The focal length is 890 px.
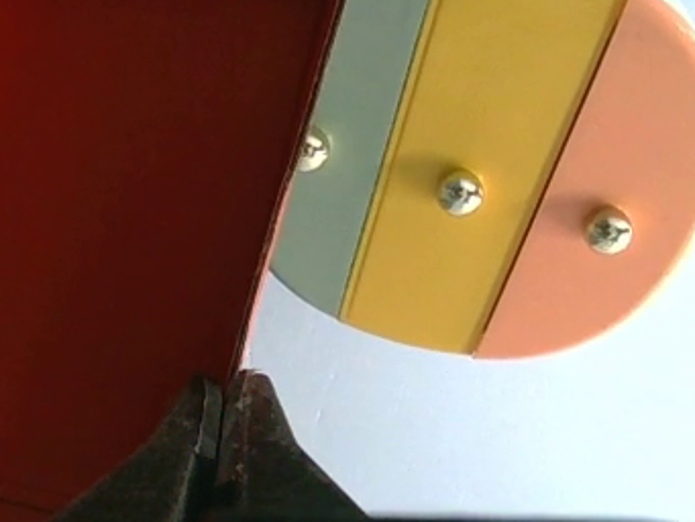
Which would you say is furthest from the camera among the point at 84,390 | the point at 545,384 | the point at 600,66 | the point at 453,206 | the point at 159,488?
the point at 545,384

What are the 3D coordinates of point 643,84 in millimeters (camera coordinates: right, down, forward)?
(130, -78, 406)

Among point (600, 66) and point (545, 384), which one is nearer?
point (600, 66)

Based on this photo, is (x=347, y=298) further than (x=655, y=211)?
Yes

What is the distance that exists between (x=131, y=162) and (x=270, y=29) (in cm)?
3.2

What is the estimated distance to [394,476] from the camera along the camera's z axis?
0.727 meters

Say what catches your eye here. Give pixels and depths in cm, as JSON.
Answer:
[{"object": "paper box", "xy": [17, 153], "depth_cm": 14.7}]

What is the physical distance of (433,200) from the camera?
0.452 m

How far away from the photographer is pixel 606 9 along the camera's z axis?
39.0 cm

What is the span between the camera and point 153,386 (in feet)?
0.489

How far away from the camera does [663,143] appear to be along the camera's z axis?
421 millimetres

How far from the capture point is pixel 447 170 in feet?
1.446

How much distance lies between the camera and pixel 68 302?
14.7cm

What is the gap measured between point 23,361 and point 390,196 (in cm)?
32.1

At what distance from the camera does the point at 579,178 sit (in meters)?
0.434

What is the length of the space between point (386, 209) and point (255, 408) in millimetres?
345

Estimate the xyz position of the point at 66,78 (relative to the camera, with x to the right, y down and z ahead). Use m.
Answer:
(-0.048, -0.031, 0.147)

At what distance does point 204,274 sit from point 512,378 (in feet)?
1.918
